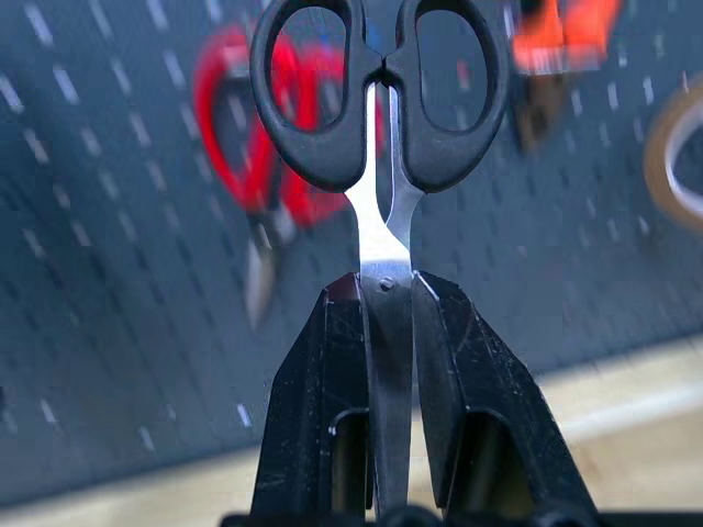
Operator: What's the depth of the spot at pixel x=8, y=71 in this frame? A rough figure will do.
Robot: Approx. 0.20 m
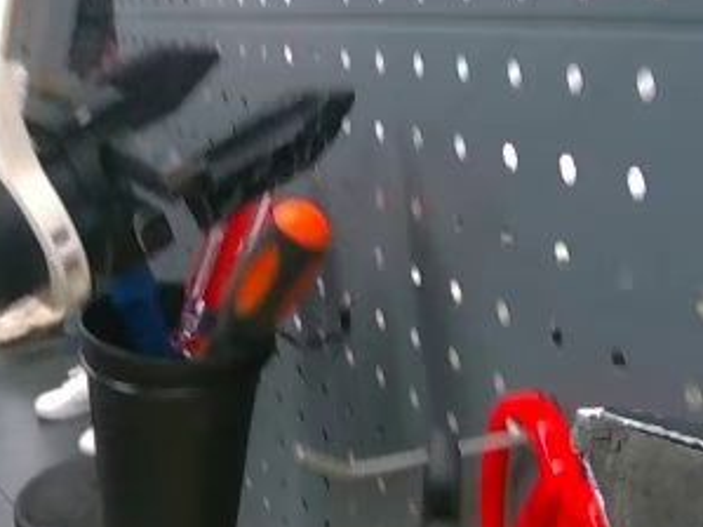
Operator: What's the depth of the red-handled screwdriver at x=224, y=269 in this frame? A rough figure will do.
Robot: Approx. 0.38 m
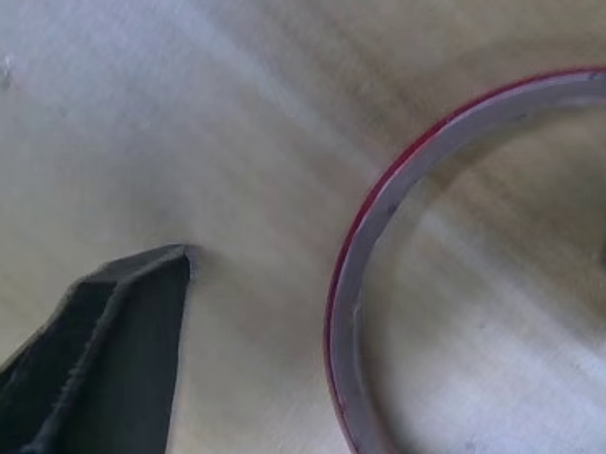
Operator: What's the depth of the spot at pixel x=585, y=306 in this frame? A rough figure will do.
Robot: Approx. 0.10 m
